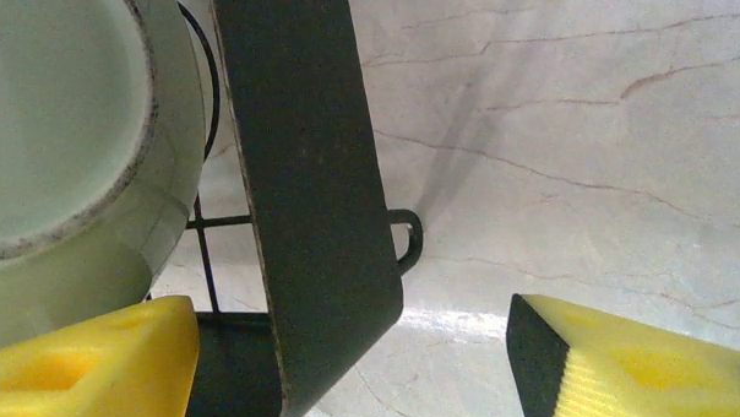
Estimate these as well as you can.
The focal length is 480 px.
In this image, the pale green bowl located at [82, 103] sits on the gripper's left.
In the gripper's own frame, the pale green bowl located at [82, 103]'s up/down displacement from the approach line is 1.4 in up.
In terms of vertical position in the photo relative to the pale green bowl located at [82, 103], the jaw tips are further down.
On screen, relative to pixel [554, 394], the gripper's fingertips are higher.
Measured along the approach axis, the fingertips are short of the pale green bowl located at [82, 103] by 0.8 in.
